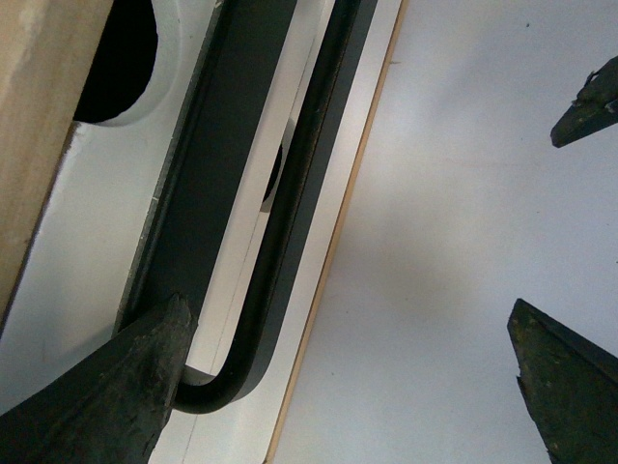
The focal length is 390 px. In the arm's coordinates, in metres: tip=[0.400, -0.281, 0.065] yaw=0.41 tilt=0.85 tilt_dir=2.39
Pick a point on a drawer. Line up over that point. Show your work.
Drawer: at (87, 232)
Spot straight below the gripper: (423, 322)
Error right in the picture ≈ -0.041 m
Error up in the picture ≈ 0.013 m
Picture right, in the arm's axes = (cos(yaw), sin(yaw)) = (cos(0.41), sin(0.41)) = (0.917, 0.399)
Picture up, in the arm's axes = (-sin(yaw), cos(yaw)) = (-0.399, 0.917)
Move = error right × picture right + error up × picture up = -0.041 × (0.917, 0.399) + 0.013 × (-0.399, 0.917) = (-0.043, -0.004) m
Goal = tip + move = (0.400, -0.281) + (-0.043, -0.004) = (0.357, -0.285) m
Length of the move = √((-0.043)² + (-0.004)²) = 0.043 m
Lined up before moving (within 0.02 m)? 0.043 ≥ 0.02, so no
